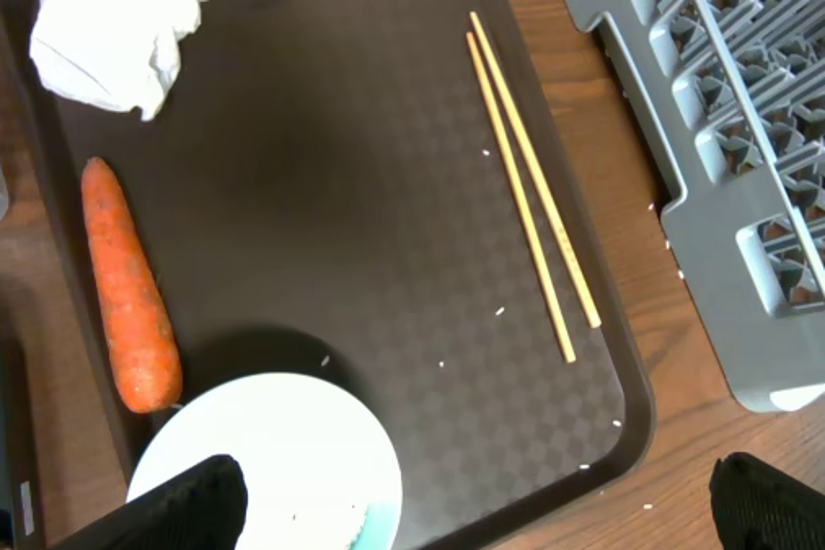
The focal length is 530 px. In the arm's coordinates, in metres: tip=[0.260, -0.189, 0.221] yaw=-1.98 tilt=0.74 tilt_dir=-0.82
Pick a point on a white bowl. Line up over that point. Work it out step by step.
White bowl: pixel (266, 480)
Going straight down, the gripper lands at: (352, 434)
Gap right in the image: about -0.040 m
Gap up in the image: about -0.024 m
Image right, in the arm's axes = (cos(yaw), sin(yaw)) = (cos(-1.98), sin(-1.98)) = (-0.398, -0.917)
Image up, in the arm's axes = (-sin(yaw), cos(yaw)) = (0.917, -0.398)
Move = gap right * image right + gap up * image up = -0.040 * (-0.398, -0.917) + (-0.024) * (0.917, -0.398) = (-0.006, 0.046) m
Target = tip + move = (0.260, -0.189) + (-0.006, 0.046) = (0.254, -0.143) m
Distance to move = sqrt((-0.006)^2 + 0.046^2) = 0.046 m
Lined up already (within 0.02 m)? 0.046 >= 0.02, so no
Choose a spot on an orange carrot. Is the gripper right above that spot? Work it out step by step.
Orange carrot: pixel (127, 302)
Going straight down, the gripper lands at: (352, 434)
Gap right in the image: about -0.111 m
Gap up in the image: about 0.063 m
Image right, in the arm's axes = (cos(yaw), sin(yaw)) = (cos(-1.98), sin(-1.98)) = (-0.398, -0.917)
Image up, in the arm's axes = (-sin(yaw), cos(yaw)) = (0.917, -0.398)
Move = gap right * image right + gap up * image up = -0.111 * (-0.398, -0.917) + 0.063 * (0.917, -0.398) = (0.102, 0.077) m
Target = tip + move = (0.260, -0.189) + (0.102, 0.077) = (0.362, -0.112) m
Distance to move = sqrt(0.102^2 + 0.077^2) = 0.128 m
Lined up (within 0.02 m)? 0.128 >= 0.02, so no
